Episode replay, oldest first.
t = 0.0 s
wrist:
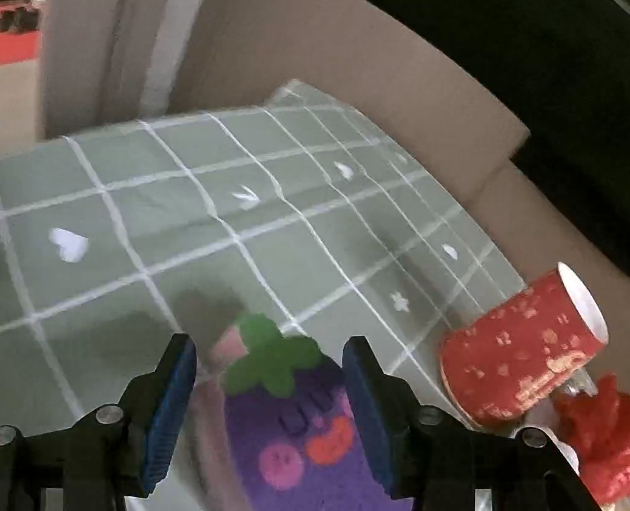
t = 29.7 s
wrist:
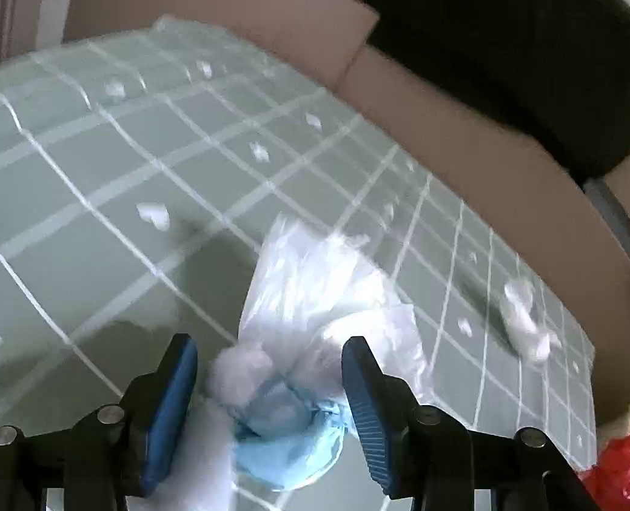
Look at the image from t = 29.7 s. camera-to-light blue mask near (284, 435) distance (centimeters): 11
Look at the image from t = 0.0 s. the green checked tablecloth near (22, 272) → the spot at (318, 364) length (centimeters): 11
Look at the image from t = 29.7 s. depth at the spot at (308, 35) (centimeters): 35
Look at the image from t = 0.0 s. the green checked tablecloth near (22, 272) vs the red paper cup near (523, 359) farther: red paper cup
